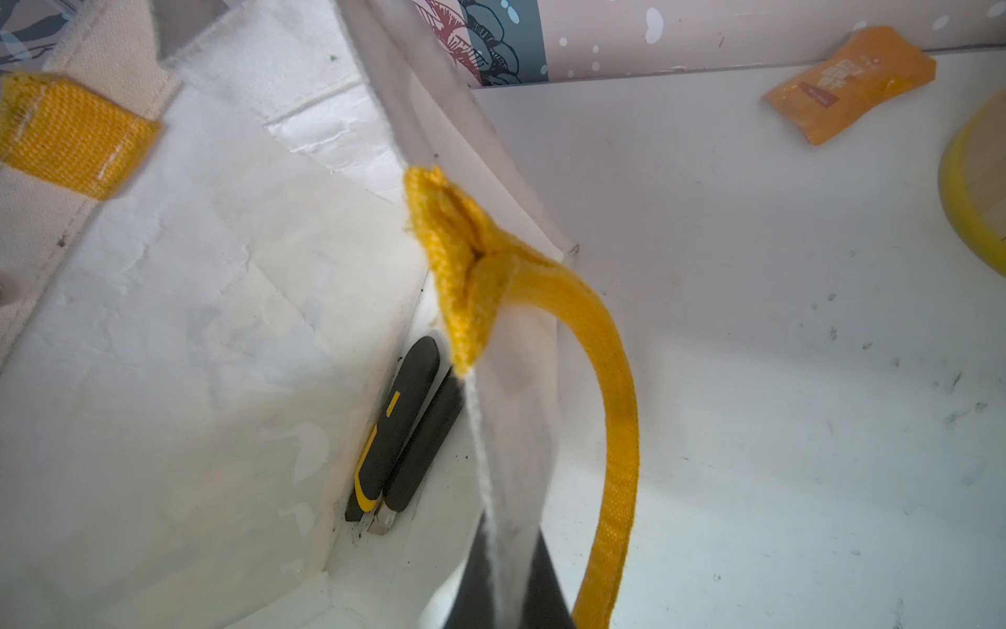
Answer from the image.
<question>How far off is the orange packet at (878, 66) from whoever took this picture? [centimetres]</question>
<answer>26.8 centimetres</answer>
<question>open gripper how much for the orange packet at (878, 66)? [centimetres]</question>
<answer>5.0 centimetres</answer>
